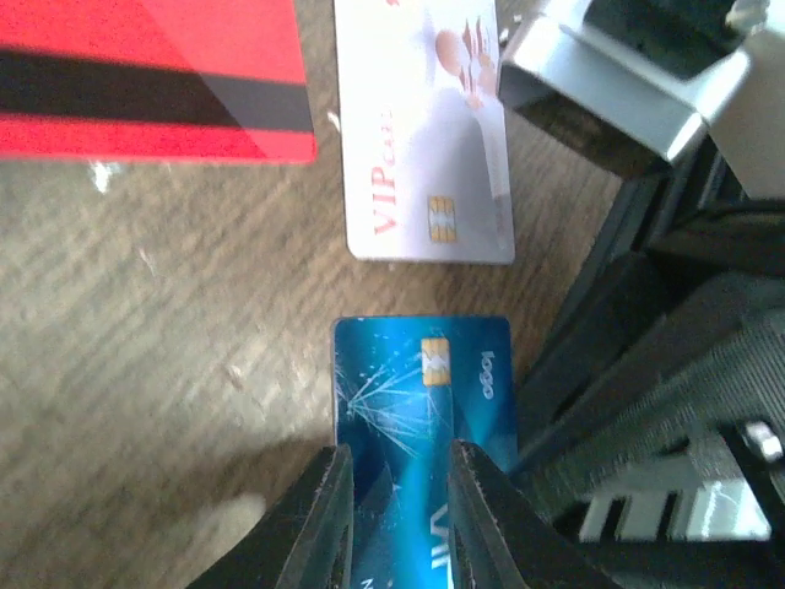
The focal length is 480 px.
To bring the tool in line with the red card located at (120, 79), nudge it left.
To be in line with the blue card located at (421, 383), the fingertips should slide 0.5 cm right.
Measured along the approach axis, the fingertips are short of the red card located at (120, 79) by 1.7 cm.
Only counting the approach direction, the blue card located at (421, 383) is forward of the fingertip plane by 2.1 cm.
